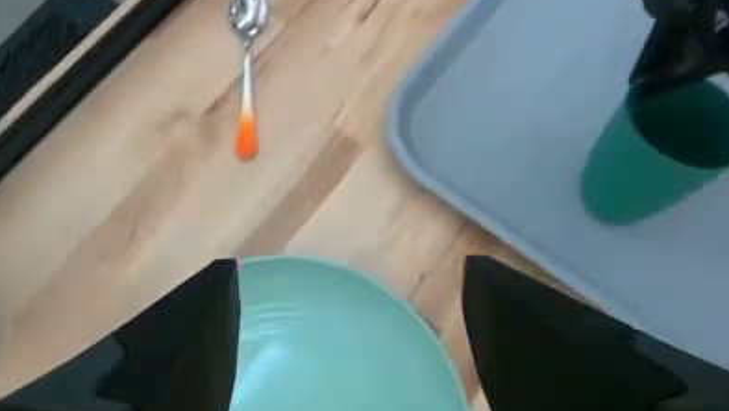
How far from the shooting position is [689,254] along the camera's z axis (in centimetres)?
48.2

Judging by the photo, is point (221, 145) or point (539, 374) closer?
point (539, 374)

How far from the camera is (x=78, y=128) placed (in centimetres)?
49.1

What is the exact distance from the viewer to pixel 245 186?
48.3cm

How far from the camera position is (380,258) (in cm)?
46.9

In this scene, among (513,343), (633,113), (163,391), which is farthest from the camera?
(633,113)

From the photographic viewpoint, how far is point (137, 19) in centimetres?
51.8

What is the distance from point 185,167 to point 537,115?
0.296 metres

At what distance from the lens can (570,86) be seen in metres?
0.526

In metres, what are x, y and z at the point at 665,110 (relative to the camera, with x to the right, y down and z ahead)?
(0.199, -0.064, 0.423)

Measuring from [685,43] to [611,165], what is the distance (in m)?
0.095

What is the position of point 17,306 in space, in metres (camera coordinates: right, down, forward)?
(-0.270, 0.079, 0.440)

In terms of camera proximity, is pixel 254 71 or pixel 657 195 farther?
pixel 254 71

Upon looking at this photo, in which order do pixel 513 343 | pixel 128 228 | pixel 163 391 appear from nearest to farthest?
pixel 163 391, pixel 513 343, pixel 128 228

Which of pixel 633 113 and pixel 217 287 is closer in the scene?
pixel 217 287

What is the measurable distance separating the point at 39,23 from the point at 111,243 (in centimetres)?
55.5

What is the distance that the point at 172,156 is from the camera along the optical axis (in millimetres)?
489

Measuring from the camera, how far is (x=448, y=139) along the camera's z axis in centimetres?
50.4

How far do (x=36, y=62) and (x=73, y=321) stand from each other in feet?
1.740

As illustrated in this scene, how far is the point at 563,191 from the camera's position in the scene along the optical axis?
1.618 ft

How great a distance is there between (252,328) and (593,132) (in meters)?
0.316

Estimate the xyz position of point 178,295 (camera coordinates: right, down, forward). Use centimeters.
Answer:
(-2.8, 1.3, 8.8)

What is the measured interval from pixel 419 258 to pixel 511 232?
0.233ft
